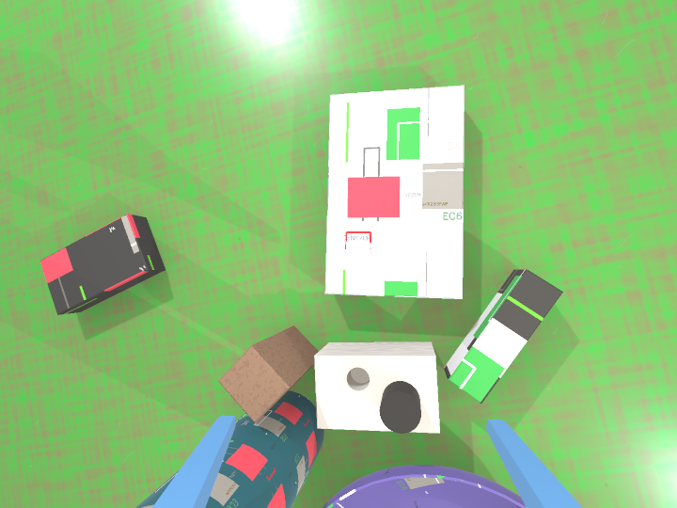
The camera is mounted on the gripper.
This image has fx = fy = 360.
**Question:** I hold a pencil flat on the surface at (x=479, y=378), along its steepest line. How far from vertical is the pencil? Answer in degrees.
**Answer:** Approx. 90 deg

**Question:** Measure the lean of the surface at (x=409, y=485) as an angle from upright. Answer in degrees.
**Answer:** Approx. 59 deg

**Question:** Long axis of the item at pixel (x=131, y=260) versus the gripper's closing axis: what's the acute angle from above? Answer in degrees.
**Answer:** Approx. 25 deg

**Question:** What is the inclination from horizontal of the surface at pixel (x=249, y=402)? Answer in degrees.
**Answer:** Approx. 0 deg

